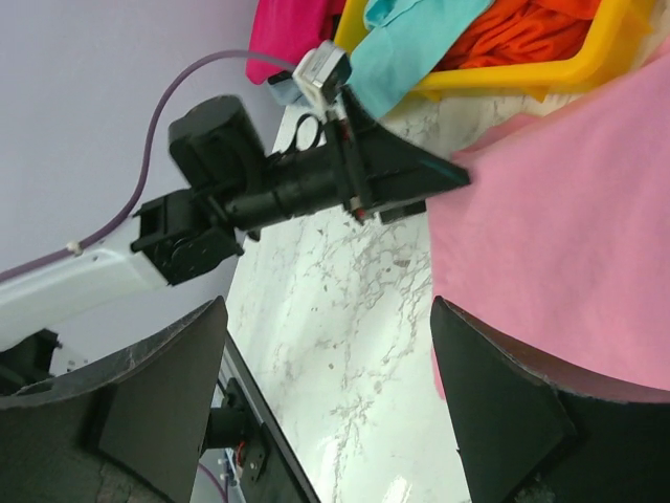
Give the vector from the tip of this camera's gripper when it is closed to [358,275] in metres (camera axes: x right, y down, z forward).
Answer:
(0.033, 0.007, 0.355)

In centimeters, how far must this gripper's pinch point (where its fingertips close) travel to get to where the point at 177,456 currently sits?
6.7

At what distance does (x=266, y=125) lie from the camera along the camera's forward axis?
849 millimetres

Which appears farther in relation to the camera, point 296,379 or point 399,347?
point 296,379

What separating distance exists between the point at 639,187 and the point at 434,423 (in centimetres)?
24.6

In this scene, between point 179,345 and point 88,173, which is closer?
point 179,345

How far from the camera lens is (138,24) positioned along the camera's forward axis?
697mm

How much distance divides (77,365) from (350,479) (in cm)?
33.5

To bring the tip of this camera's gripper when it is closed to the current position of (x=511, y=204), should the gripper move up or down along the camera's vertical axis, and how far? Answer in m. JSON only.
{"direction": "up", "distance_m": 0.055}

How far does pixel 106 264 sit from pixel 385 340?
0.918 feet

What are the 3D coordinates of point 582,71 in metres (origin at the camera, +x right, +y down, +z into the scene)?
(0.155, -0.112, 0.252)

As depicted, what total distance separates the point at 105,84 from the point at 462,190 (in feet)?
2.189

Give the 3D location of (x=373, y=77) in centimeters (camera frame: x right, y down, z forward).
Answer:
(4.2, -18.2, 42.4)

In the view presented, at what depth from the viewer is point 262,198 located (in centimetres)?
34.0

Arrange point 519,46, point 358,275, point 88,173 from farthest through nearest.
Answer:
point 88,173 → point 358,275 → point 519,46

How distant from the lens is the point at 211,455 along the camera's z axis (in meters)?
0.767

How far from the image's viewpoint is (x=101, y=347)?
2.740ft

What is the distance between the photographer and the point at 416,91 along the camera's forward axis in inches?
18.52

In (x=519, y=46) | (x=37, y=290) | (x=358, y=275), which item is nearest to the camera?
(x=519, y=46)

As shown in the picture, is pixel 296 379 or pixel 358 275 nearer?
pixel 358 275

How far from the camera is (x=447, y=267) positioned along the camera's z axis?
0.330 m

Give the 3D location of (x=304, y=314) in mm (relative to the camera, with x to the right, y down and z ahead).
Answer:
(-42, 90, 593)

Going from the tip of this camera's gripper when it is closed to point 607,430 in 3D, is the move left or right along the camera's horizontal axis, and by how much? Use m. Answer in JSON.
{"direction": "right", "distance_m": 0.039}

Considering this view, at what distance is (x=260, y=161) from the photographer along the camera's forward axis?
328mm

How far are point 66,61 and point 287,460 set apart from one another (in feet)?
2.347

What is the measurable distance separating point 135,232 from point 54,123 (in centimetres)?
48.9

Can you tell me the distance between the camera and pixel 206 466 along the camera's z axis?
776 millimetres
